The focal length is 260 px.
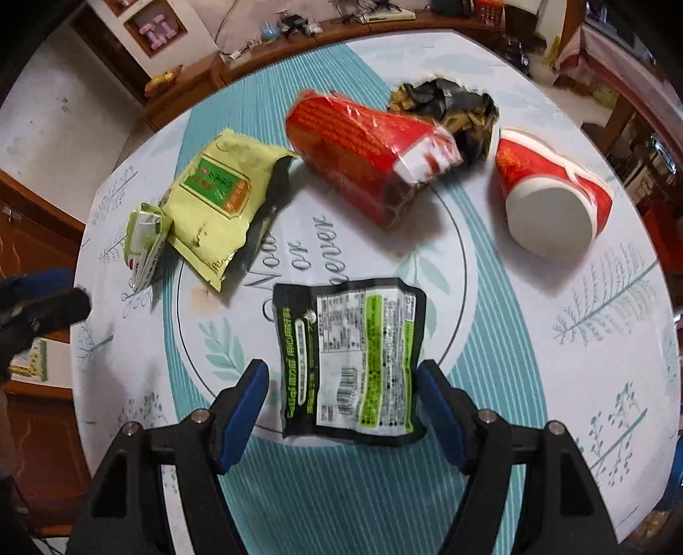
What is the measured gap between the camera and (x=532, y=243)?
115mm

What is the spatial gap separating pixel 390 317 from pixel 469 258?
0.059 m

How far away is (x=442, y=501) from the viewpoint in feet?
0.331

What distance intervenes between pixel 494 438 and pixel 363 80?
0.942 feet

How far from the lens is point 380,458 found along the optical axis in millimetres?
116

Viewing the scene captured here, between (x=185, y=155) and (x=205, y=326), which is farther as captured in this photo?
(x=185, y=155)

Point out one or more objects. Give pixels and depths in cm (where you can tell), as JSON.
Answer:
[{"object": "red paper cup", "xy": [551, 200], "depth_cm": 8.7}, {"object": "crumpled red bag", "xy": [363, 157], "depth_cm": 11.1}, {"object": "black-and-green wrapper", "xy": [350, 354], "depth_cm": 12.4}, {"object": "dark crumpled wrapper", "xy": [448, 102], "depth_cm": 10.5}, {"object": "round table", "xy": [597, 341]}]

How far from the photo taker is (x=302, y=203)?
164 millimetres

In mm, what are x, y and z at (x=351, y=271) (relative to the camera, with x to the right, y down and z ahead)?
(5, -12, 145)

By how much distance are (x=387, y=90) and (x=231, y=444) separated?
10.74 inches

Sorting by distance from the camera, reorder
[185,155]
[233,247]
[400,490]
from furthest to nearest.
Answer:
[185,155], [233,247], [400,490]

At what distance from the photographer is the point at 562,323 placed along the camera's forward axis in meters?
0.111

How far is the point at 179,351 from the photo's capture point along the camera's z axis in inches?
6.15

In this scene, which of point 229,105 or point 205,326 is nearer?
point 205,326

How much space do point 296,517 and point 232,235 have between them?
0.600ft

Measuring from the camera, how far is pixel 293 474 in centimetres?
12.1

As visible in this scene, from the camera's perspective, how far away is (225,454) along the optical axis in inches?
2.47

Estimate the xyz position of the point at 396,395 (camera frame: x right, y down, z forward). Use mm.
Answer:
(25, 47, 112)
